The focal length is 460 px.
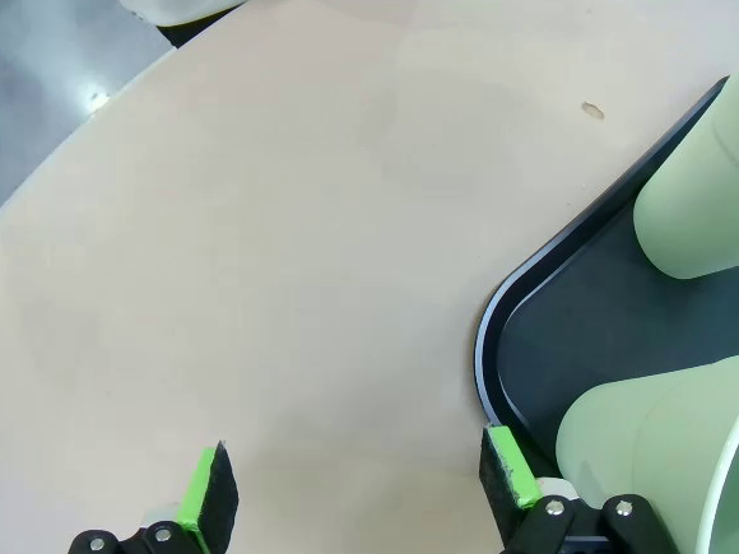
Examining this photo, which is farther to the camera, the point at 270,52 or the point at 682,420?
the point at 270,52

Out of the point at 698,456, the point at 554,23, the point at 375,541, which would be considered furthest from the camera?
the point at 554,23

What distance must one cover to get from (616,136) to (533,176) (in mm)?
68

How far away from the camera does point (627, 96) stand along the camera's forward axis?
0.864ft

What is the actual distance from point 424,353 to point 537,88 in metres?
0.183

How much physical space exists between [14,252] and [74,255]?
0.234 feet

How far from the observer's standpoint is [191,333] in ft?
0.848

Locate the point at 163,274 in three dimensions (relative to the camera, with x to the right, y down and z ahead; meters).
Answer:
(-0.127, -0.002, 0.268)

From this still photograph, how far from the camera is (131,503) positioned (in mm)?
239

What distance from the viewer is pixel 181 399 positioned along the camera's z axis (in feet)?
0.821

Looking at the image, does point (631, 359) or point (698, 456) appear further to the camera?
point (631, 359)

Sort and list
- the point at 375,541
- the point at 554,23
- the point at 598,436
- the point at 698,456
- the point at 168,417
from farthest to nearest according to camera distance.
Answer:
1. the point at 554,23
2. the point at 168,417
3. the point at 375,541
4. the point at 598,436
5. the point at 698,456

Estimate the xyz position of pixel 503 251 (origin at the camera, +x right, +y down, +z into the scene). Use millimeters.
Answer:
(75, -14, 250)

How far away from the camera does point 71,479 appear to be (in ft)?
0.804

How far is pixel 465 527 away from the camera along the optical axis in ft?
0.722

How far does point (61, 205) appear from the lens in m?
0.290

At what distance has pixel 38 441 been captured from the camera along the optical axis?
0.253 m

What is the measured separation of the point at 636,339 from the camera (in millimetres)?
229

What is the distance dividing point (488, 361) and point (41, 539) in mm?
336

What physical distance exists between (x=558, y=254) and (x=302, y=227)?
0.474 ft

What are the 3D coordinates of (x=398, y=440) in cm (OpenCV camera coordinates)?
(1.5, 8.6, 23.4)

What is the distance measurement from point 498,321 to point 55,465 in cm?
30.3
